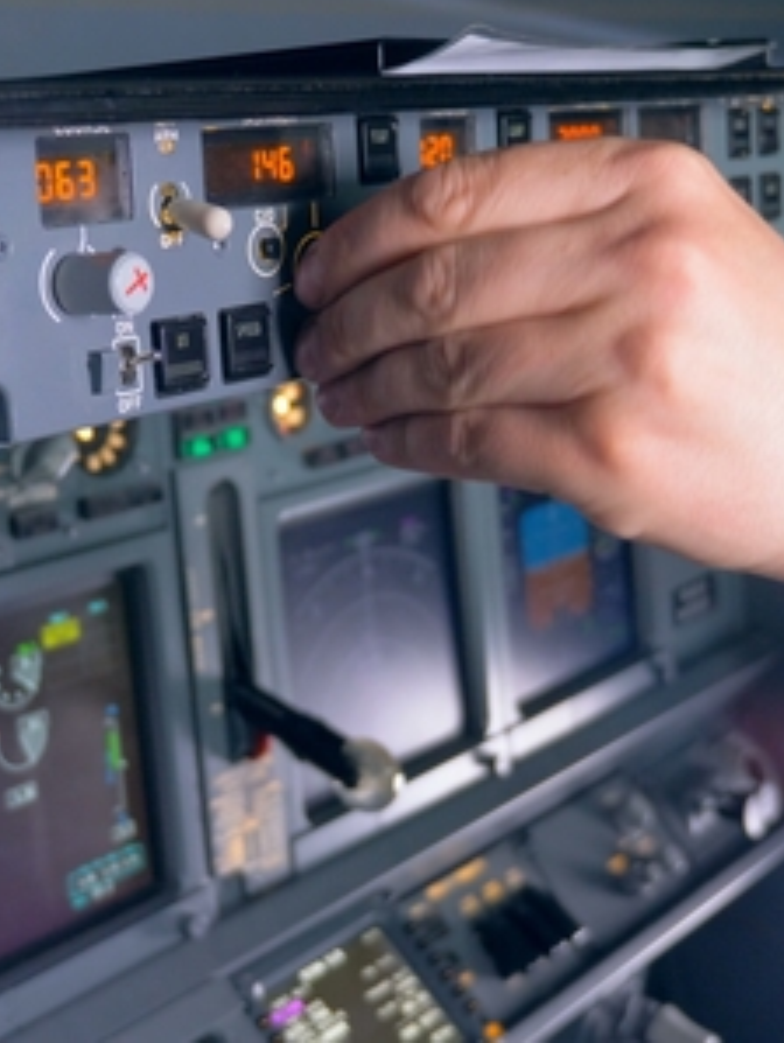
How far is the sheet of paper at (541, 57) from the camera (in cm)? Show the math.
Edge pixels: (425, 52), (770, 50)
True size: about 11.1 cm
Size in pixels = sqrt((770 - 425)^2 + (52 - 50)^2) = 345 px
Focal length: about 1550 px
Depth = focal length * true size / size in pixels = 1550 * 11.1 / 345 = 49.9 cm
